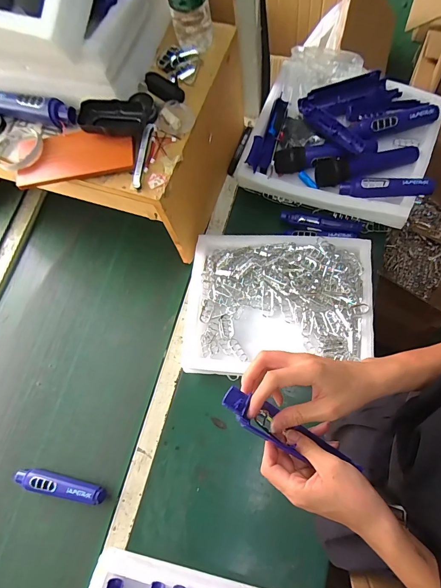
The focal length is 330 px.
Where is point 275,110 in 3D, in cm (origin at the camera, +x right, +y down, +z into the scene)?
(12.2, -35.9, 75.6)

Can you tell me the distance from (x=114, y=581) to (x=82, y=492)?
156 millimetres

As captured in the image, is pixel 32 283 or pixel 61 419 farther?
pixel 32 283

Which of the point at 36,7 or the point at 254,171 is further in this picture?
the point at 254,171

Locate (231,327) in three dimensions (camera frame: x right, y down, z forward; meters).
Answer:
(0.025, 0.075, 0.643)

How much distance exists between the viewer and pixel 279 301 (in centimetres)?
64.6

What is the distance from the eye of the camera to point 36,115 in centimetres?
65.9

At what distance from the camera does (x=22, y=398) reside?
26.94 inches

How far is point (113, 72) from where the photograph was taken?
59.6 cm

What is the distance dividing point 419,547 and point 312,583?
32.8 centimetres

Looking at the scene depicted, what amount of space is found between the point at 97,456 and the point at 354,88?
34.89 inches

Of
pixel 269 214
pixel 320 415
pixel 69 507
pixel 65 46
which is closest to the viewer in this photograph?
pixel 320 415

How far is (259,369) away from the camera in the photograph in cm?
34.9

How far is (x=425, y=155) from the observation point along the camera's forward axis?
0.68 metres

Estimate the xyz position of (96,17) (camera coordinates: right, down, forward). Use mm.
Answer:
(-175, -392, 603)

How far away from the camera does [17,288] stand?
78.9 centimetres

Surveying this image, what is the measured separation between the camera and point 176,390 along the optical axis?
628mm

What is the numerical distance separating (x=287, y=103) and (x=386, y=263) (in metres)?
0.63

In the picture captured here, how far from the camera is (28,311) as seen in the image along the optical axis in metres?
0.77

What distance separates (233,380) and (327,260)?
0.968 feet

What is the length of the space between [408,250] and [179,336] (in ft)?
2.92

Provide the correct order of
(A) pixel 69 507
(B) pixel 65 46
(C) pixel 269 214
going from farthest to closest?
(C) pixel 269 214 → (A) pixel 69 507 → (B) pixel 65 46

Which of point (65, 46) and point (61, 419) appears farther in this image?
point (61, 419)
